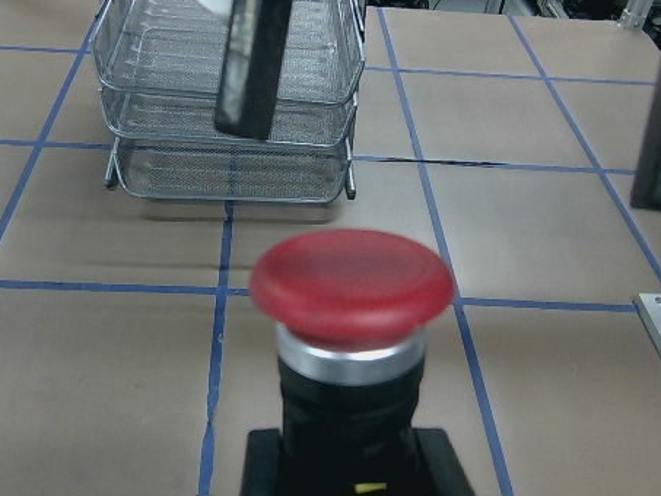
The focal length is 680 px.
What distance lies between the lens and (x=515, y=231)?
31.42 inches

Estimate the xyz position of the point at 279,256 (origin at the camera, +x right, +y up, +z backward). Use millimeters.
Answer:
(-10, -2, -133)

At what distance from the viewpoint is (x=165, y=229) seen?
0.731m

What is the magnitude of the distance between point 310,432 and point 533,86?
3.354 feet

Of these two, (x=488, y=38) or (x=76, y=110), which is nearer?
(x=76, y=110)

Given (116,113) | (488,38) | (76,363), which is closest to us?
(76,363)

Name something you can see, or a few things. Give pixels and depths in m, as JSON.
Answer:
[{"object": "button", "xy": [350, 282], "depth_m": 0.124}]

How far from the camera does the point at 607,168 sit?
91.4cm

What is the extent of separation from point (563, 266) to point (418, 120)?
306 millimetres

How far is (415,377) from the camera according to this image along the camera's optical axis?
0.429 feet

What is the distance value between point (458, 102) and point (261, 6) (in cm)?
88.4

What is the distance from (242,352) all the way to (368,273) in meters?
0.513

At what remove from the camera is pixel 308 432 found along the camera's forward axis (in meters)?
0.129

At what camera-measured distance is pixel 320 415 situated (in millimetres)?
126

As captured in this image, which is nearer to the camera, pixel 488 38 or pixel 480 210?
pixel 480 210

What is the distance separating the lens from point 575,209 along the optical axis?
84.2cm

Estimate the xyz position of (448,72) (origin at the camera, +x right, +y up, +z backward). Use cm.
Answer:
(18.5, 27.6, -106.7)

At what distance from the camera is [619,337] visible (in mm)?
695
